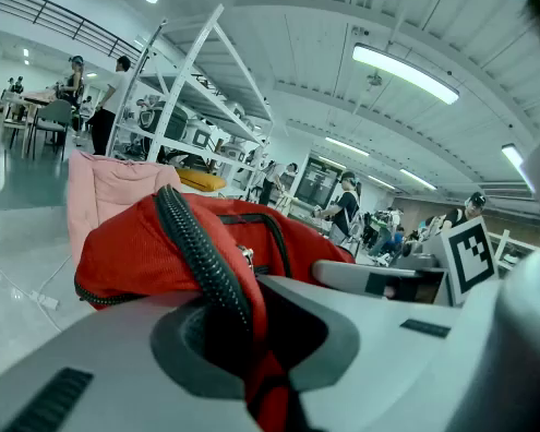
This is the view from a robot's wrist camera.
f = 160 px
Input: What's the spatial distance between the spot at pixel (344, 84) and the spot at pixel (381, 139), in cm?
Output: 196.6 centimetres
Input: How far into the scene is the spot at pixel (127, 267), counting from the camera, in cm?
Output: 8.1 centimetres
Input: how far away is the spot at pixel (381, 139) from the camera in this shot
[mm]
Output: 3350 millimetres
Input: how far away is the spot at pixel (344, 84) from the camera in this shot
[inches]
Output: 81.0 inches
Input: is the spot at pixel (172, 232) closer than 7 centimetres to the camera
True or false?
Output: false
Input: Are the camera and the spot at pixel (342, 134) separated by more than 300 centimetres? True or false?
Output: true
